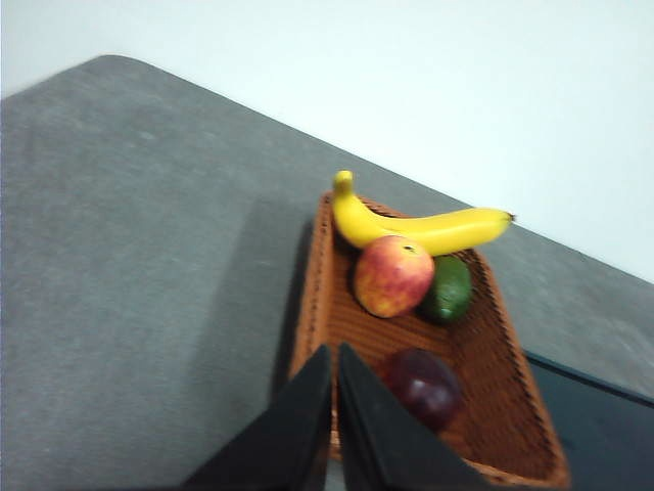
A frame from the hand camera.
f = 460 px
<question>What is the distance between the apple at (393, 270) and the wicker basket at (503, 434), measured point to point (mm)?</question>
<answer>Straight line: 149 millimetres.</answer>
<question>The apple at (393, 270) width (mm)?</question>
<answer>Somewhere near 66 millimetres.</answer>
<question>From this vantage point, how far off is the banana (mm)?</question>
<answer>About 468 millimetres from the camera.</answer>
